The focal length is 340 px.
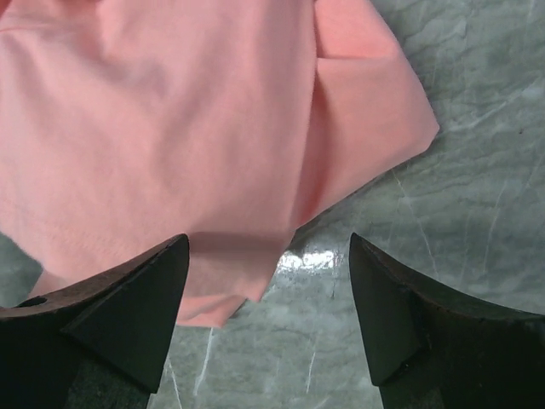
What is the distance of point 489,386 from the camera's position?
0.179 feet

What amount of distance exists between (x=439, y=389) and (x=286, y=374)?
179 mm

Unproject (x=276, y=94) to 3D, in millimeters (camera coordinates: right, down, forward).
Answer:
(-1, -51, 156)

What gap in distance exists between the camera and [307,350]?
0.219 m

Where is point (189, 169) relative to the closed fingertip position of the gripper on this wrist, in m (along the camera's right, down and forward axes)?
(-0.035, -0.033, 0.002)

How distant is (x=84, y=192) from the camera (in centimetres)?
15.5

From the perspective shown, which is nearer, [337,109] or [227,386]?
[337,109]

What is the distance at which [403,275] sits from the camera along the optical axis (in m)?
0.097

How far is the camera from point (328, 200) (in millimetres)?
182

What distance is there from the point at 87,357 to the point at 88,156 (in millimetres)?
109

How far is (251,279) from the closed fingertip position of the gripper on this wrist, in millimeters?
36

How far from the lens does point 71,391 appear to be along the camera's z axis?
0.070 metres

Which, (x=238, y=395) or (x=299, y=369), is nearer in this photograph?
(x=299, y=369)

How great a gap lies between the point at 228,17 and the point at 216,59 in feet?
0.068

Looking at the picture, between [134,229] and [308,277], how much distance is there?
4.28 inches

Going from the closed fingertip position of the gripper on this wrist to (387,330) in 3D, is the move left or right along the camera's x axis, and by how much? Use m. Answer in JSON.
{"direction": "right", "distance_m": 0.036}

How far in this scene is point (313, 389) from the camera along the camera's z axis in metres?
0.221

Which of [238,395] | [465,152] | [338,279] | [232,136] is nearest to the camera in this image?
[232,136]

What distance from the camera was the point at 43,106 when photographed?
6.36 inches

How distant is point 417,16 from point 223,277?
0.168 m

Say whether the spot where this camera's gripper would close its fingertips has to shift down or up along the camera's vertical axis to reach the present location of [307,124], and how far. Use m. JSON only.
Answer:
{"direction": "up", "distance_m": 0.057}

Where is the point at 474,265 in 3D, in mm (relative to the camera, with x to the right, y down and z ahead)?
(105, 34, 178)

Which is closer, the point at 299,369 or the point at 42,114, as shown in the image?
the point at 42,114

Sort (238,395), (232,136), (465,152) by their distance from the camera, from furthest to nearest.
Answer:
(238,395) → (465,152) → (232,136)

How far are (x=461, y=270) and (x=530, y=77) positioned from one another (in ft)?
0.334

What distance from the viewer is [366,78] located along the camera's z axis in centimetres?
15.9

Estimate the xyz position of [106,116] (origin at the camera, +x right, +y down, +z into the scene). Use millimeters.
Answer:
(-80, -40, 153)
